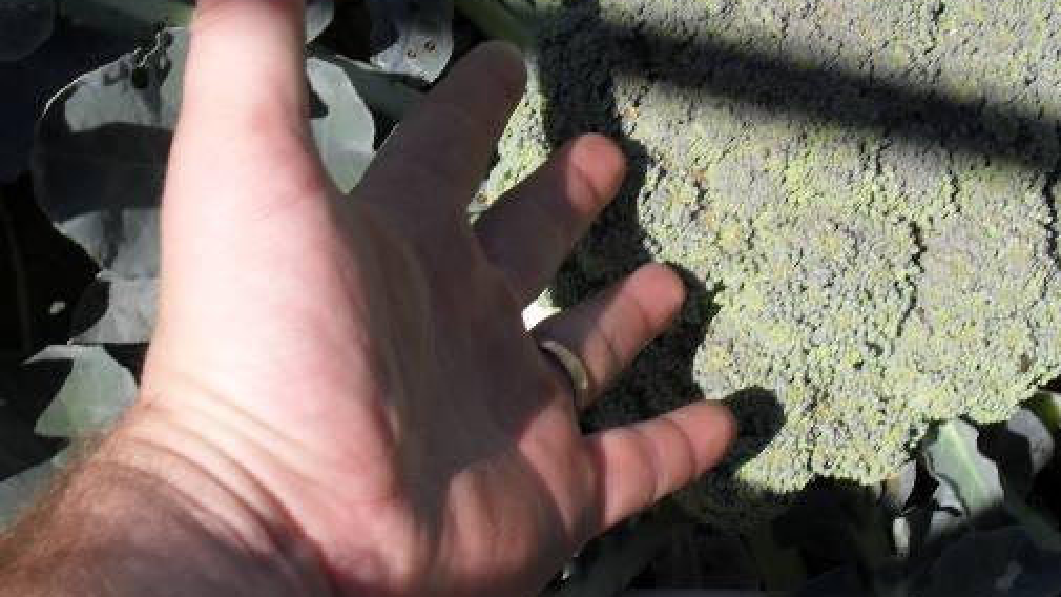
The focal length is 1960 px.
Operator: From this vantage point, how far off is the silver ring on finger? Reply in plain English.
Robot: The camera sees the silver ring on finger at a depth of 55.7 cm.
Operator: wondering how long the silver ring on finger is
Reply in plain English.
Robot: The real-world length of the silver ring on finger comes to approximately 2.1 cm.
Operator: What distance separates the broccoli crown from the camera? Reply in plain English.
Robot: The distance from the camera to the broccoli crown is 55.8 cm.
